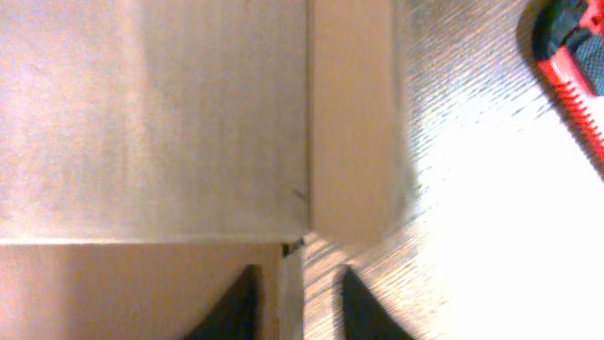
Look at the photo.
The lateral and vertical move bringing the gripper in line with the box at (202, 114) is 0.049 m left and 0.030 m up.
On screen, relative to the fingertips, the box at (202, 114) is higher.
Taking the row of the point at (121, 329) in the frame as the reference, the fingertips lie above it.
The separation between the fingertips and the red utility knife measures 0.166 m.
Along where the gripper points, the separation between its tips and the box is 0.078 m.
